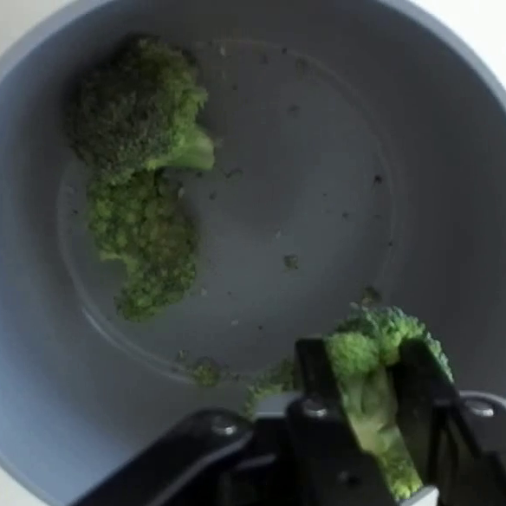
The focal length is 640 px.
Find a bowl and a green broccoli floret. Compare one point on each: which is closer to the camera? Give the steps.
Bowl: at (374, 189), depth: about 29.9 cm
Green broccoli floret: at (136, 132), depth: about 22.8 cm
Comparison: 22.8 < 29.9
Closer: green broccoli floret
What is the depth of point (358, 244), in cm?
30.9
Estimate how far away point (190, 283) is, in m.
0.284
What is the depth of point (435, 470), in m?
0.137
